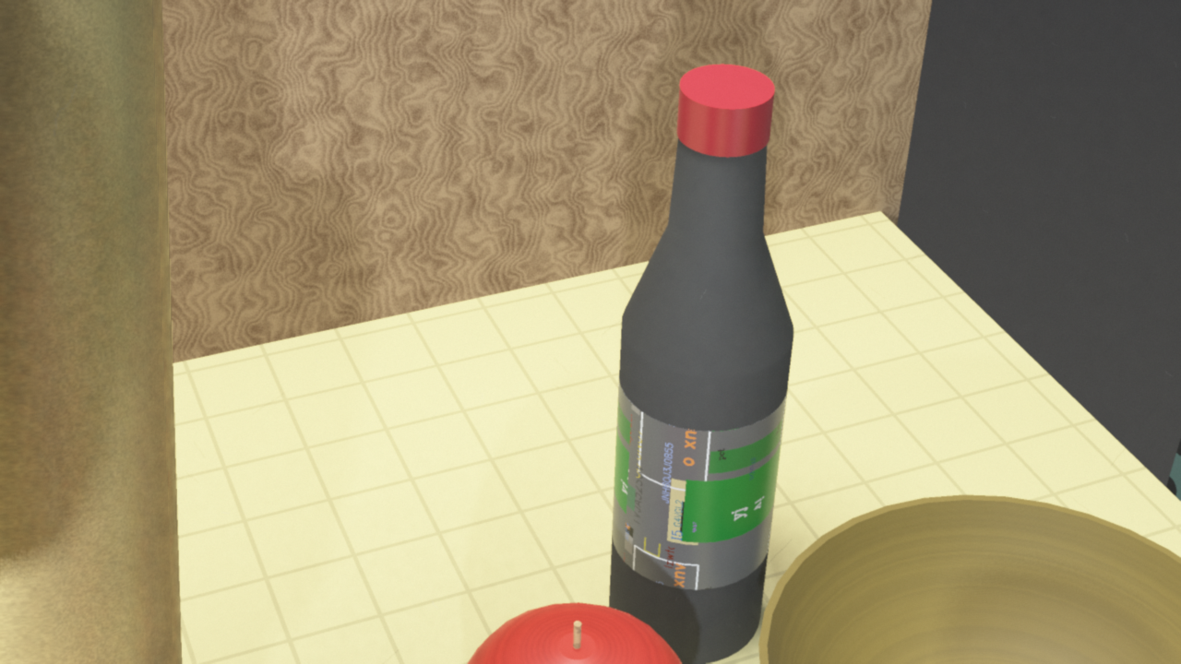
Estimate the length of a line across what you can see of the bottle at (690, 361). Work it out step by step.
True span ~ 5.8 cm
Opposite edges: (620, 354), (789, 373)
Span in pixels = sqrt((789 - 620)**2 + (373 - 354)**2) = 170 px
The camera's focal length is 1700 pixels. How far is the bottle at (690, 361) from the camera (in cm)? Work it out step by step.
Distance from the camera = focal length * true span / span in pixels = 1700 * 5.8 / 170 = 58.0 cm
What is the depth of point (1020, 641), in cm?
65.0
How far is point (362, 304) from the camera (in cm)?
81.7
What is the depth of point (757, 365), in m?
0.57
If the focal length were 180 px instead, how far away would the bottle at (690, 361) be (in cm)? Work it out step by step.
Distance from the camera = focal length * true span / span in pixels = 180 * 5.8 / 170 = 6.1 cm
